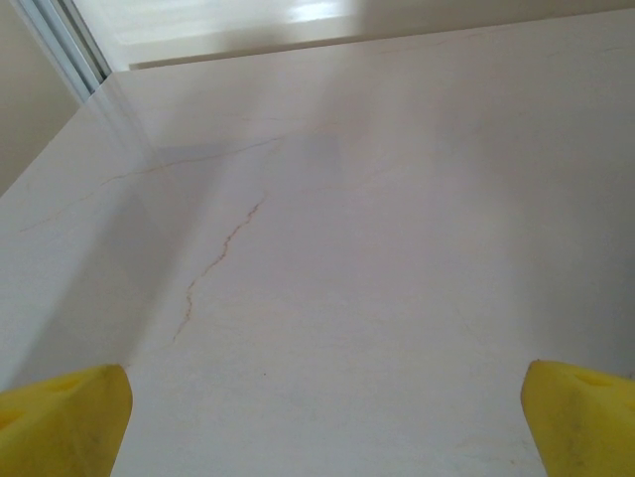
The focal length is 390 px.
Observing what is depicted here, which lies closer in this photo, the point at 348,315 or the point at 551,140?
the point at 348,315

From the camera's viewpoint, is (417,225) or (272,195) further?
(272,195)

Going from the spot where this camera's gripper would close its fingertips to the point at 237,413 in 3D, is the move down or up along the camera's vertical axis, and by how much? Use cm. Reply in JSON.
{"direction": "down", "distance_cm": 3.9}

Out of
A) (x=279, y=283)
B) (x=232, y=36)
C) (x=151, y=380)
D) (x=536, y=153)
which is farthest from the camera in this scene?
(x=232, y=36)

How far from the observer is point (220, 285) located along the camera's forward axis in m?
0.21

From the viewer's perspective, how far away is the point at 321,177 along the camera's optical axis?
0.842 feet

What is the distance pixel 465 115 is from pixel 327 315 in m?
0.18

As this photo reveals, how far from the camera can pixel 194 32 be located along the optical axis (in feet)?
1.41

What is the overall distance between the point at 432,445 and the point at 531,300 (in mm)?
80

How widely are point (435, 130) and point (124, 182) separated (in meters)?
0.23

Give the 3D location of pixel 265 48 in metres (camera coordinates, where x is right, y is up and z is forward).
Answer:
(-0.059, 0.212, 0.434)

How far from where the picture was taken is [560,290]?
0.18 metres

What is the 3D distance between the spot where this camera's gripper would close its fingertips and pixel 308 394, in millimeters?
76

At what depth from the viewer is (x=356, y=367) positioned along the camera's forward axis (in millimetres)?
168

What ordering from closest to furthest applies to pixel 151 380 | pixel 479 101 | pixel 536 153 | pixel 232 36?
pixel 151 380
pixel 536 153
pixel 479 101
pixel 232 36

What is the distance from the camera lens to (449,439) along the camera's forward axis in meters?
0.14

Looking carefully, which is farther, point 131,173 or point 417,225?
point 131,173

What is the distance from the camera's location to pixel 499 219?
0.21 m

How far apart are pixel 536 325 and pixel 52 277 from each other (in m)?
0.26

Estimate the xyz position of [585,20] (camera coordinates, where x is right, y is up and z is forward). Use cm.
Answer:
(24.1, 19.5, 34.8)

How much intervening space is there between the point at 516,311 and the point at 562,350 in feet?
0.07

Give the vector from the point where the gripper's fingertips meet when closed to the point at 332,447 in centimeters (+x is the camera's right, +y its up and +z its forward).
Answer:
(0.4, -4.5, 5.5)

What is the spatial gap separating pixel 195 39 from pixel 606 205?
0.42 meters

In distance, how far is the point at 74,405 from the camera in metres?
0.07

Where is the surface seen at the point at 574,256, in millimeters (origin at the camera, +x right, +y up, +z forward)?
(124, -9, 187)

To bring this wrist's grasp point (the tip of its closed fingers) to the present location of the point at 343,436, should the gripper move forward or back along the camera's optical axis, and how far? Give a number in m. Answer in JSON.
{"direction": "forward", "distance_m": 0.057}

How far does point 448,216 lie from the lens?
21.7cm
